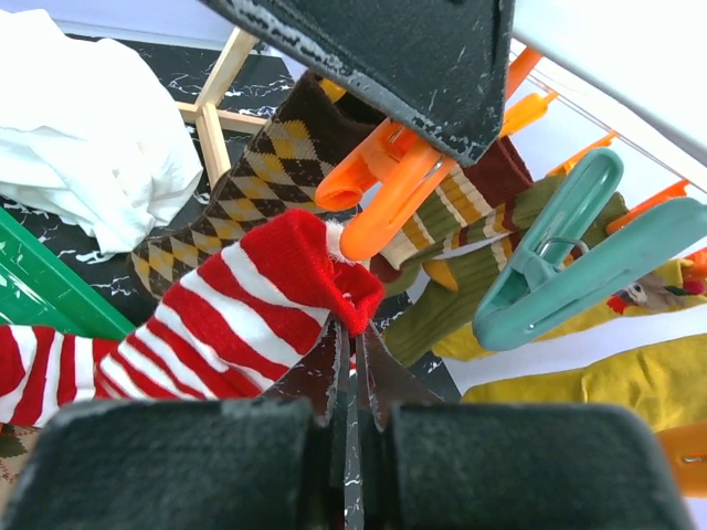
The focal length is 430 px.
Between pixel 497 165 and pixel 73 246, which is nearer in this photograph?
pixel 497 165

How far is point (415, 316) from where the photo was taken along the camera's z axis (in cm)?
51.9

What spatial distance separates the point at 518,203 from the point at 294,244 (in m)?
0.288

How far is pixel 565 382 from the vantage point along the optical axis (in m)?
0.341

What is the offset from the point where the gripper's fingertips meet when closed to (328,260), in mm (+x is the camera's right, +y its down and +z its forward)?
(-7, -22, -16)

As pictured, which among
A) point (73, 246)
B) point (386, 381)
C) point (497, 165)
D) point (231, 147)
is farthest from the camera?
point (231, 147)

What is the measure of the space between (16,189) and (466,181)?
412mm

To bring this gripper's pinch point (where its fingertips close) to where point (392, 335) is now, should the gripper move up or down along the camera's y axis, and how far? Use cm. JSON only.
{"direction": "down", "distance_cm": 6.5}

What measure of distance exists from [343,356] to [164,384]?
125 mm

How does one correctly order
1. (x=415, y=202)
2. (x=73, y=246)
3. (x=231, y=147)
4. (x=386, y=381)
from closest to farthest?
(x=386, y=381) < (x=415, y=202) < (x=73, y=246) < (x=231, y=147)

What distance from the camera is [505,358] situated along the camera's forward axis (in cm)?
62.6

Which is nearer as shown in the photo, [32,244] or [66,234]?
[32,244]

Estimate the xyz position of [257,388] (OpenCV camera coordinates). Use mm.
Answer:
(-38, 45, 164)

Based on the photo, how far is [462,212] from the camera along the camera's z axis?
386 mm

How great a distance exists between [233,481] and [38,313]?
44.4 centimetres

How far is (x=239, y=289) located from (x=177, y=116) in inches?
16.16

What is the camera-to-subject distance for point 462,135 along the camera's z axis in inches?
3.76

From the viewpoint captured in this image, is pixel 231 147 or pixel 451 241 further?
pixel 231 147

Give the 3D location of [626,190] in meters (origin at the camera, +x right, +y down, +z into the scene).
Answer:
(0.287, -0.085, 0.457)

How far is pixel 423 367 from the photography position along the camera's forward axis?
66.4cm

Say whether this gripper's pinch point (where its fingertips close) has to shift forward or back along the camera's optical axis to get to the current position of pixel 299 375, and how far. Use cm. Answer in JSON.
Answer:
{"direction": "back", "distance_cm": 5.7}

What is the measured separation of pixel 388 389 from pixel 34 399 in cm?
34.9

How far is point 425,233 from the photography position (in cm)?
41.3

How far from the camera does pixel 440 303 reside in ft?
1.587

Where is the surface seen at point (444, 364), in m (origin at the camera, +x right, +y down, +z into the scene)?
(0.140, 0.154, 0.698)

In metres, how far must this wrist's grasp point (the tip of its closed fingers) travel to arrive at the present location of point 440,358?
0.577

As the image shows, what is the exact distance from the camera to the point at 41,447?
0.032 metres
